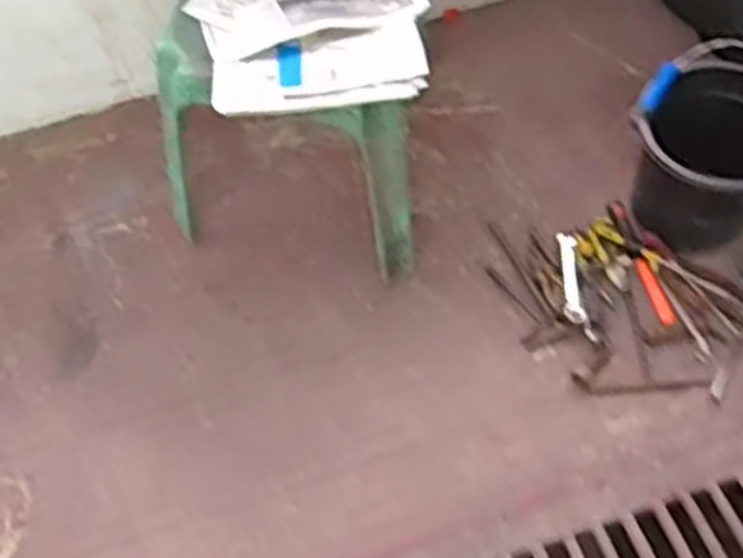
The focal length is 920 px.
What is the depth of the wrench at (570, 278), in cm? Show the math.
Edge pixels: (563, 233), (577, 324)
Physical size parallel to the image plane ≈ 15.8 cm
Apparent size = √((577 - 563)² + (324 - 233)²) = 92 px
Depth = focal length · physical size / apparent size = 920 · 15.8 / 92 = 158.0 cm
